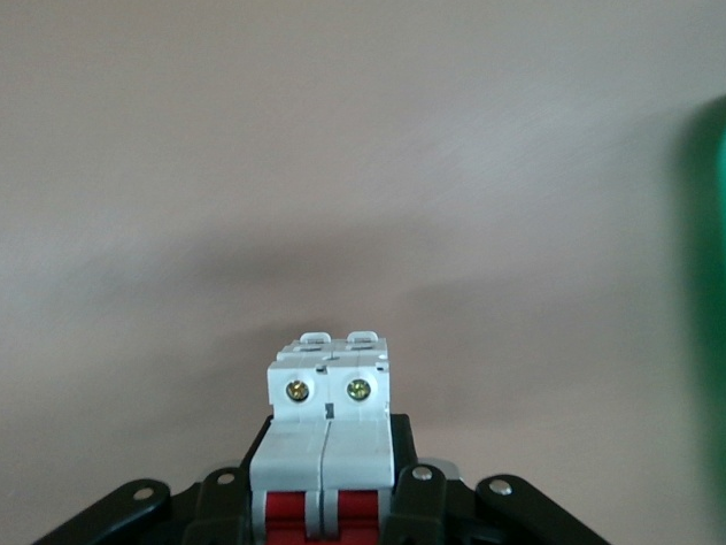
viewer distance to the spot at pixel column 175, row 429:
239 mm.
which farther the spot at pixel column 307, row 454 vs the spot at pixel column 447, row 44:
The spot at pixel column 447, row 44.
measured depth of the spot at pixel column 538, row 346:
228 mm.
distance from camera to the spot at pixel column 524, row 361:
229 mm.
